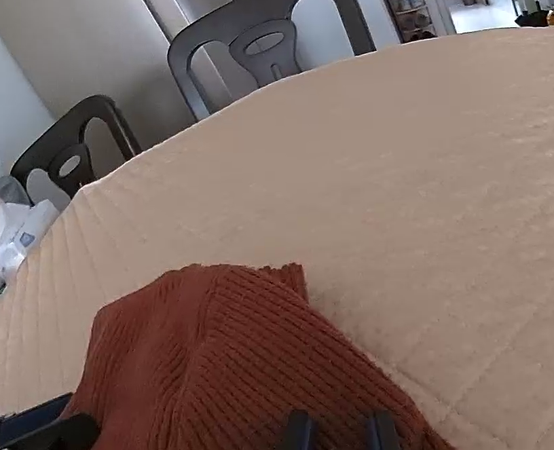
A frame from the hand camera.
please estimate depth for the surface at (333, 266)
Report lengths in inches. Return JSON.
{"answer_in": 8.3}
Need to know how much deeper the surface at (472, 64) is than the surface at (381, 236). Report lengths in inches. Return JSON.
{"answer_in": 6.0}
How much farther away does the surface at (197, 87) sit than the surface at (360, 329)? Report lengths in inches. Return JSON.
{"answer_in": 27.4}
Along the viewing direction, how far away is the surface at (502, 315)? Report lengths in inches. Return JSON.
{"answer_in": 5.4}
How far away does the surface at (81, 194) sit from the point where this was shot? Report lengths in inches. Return JSON.
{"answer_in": 31.2}
